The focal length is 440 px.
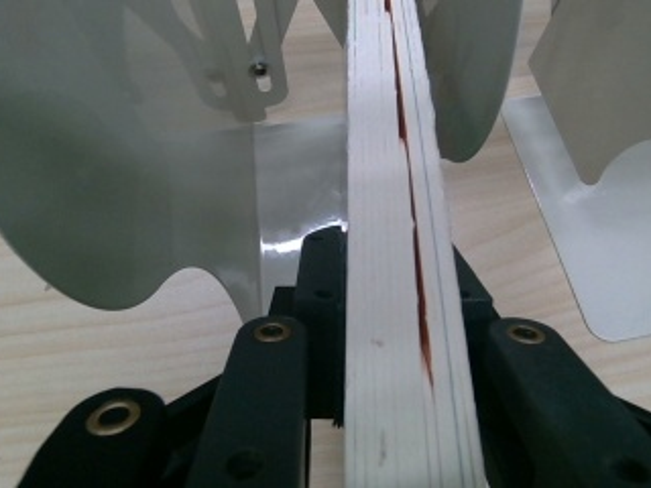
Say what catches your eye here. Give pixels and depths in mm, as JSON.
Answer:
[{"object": "curved rack plate", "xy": [98, 165], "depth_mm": 81}]

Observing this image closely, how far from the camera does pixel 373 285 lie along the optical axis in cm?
7.5

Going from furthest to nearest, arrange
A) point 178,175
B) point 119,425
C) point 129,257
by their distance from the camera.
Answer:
point 178,175 → point 129,257 → point 119,425

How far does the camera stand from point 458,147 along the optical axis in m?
0.11

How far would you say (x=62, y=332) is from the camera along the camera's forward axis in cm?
20.4

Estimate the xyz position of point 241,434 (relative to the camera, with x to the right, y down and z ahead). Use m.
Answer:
(-0.010, 0.023, 0.054)

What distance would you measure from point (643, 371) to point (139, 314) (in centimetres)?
22.5

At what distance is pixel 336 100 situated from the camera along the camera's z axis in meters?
0.25

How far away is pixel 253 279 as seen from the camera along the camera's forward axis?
0.672 ft

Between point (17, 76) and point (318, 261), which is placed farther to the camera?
point (318, 261)

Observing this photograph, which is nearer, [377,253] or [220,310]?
[377,253]

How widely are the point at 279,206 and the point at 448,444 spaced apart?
17.3cm

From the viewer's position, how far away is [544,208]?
216 millimetres

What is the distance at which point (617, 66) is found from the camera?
16.4 centimetres

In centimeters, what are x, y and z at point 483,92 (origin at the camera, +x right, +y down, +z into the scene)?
(3.6, -3.5, 9.9)

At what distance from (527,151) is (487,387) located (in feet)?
0.61

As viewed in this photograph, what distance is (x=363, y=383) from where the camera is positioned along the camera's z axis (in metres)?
0.07

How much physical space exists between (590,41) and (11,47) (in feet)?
0.65
